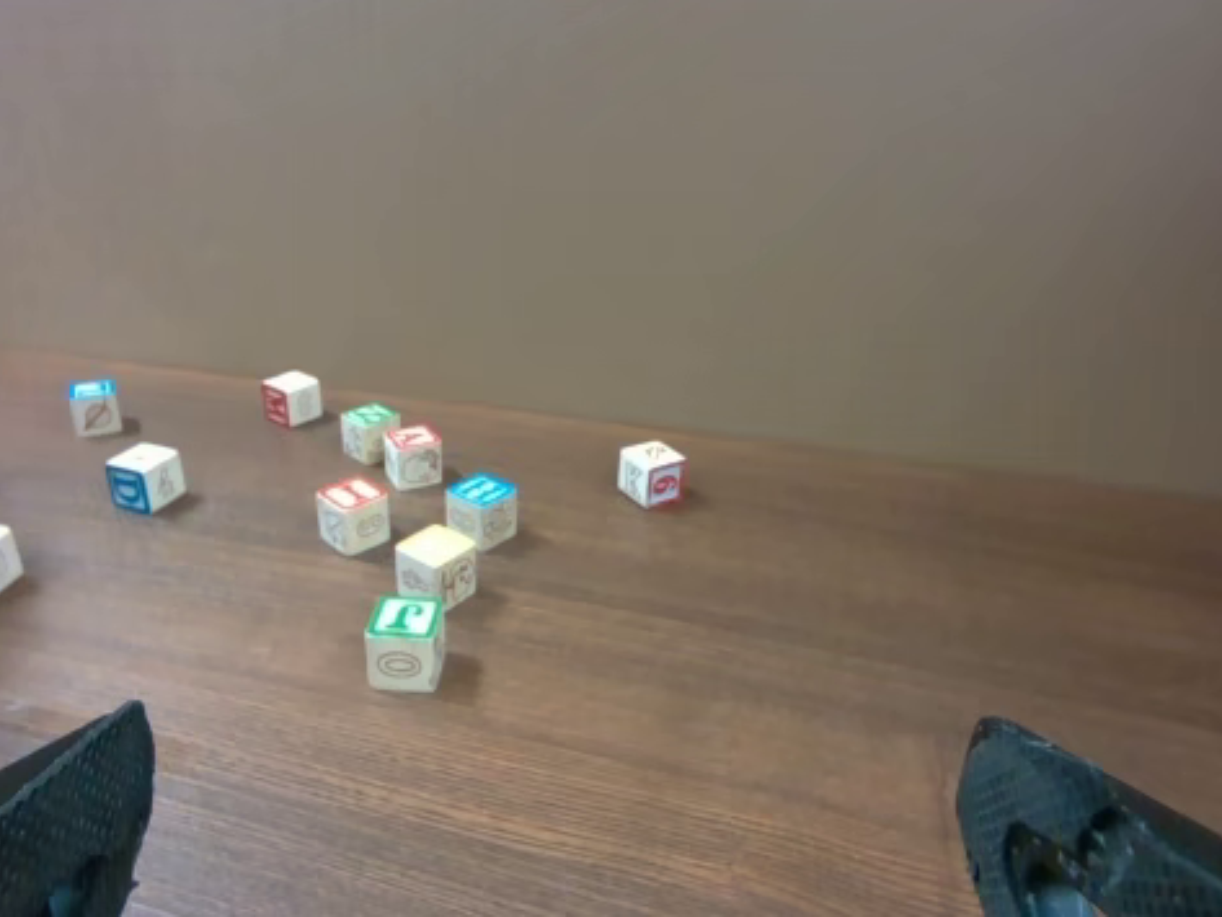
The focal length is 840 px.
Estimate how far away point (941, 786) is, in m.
0.33
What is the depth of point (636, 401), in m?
0.64
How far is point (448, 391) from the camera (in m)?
0.67
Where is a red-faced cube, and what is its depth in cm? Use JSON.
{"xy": [649, 463], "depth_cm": 51.7}
